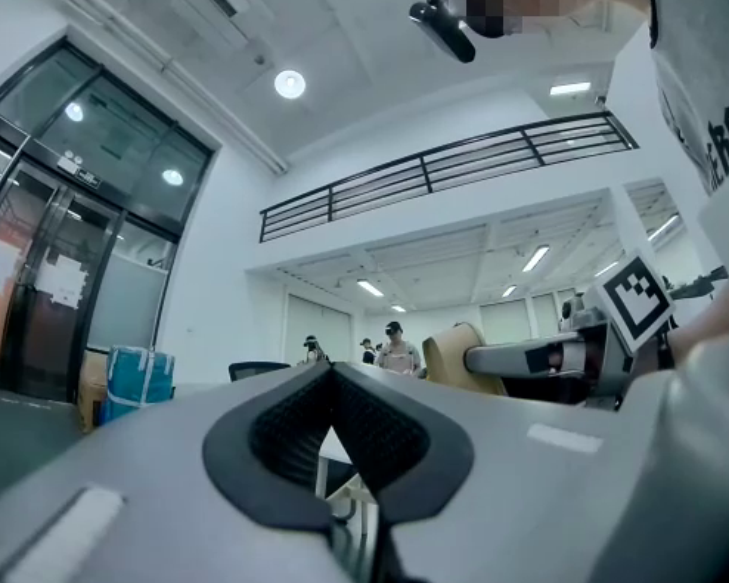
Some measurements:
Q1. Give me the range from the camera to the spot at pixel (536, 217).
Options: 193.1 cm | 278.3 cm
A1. 278.3 cm

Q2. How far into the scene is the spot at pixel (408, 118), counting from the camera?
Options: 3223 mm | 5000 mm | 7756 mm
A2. 3223 mm

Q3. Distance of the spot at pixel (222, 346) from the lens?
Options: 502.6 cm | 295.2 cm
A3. 295.2 cm

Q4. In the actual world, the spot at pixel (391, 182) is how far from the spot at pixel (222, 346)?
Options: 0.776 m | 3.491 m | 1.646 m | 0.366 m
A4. 3.491 m

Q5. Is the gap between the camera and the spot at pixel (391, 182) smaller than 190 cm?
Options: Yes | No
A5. No

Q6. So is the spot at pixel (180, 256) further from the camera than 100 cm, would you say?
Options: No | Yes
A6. Yes

